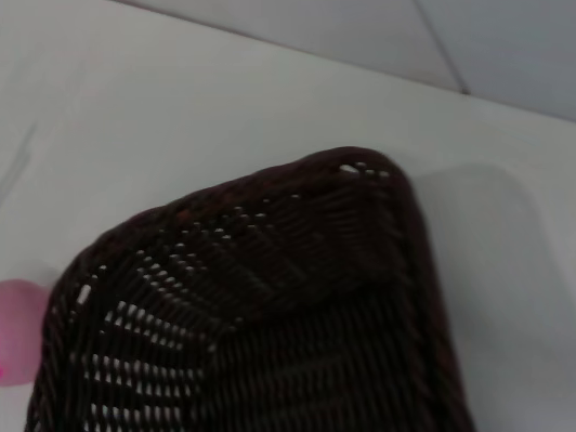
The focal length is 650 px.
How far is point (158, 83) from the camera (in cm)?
53.7
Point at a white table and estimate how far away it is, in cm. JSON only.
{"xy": [204, 119], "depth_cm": 49.7}
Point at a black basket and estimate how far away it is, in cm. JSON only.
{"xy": [258, 314], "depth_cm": 40.1}
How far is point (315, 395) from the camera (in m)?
0.363
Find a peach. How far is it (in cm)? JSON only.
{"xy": [10, 328], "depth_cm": 41.4}
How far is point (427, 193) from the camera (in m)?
0.393
